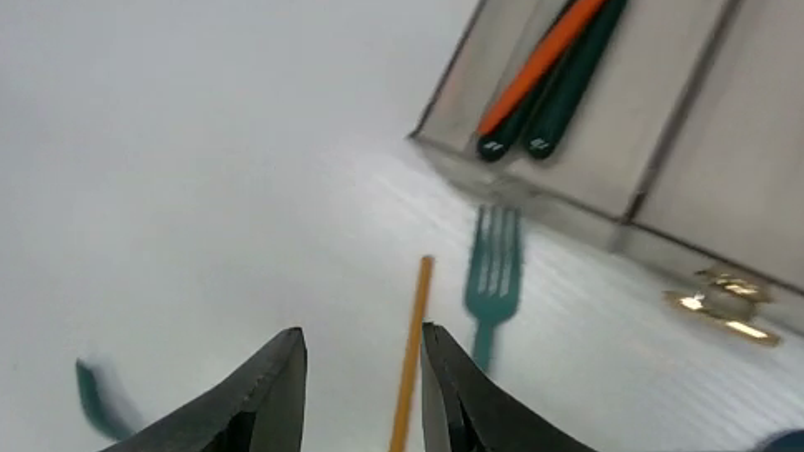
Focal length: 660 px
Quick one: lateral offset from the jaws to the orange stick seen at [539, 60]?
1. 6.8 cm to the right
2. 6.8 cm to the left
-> 1
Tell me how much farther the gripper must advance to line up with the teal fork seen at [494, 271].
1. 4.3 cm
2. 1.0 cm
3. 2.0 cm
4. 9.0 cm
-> 4
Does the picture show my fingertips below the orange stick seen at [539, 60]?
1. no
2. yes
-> 2
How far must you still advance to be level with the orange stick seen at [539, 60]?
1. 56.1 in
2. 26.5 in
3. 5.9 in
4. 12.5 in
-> 3
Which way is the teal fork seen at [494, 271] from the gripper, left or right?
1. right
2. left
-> 1
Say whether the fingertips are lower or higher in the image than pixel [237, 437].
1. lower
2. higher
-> 2
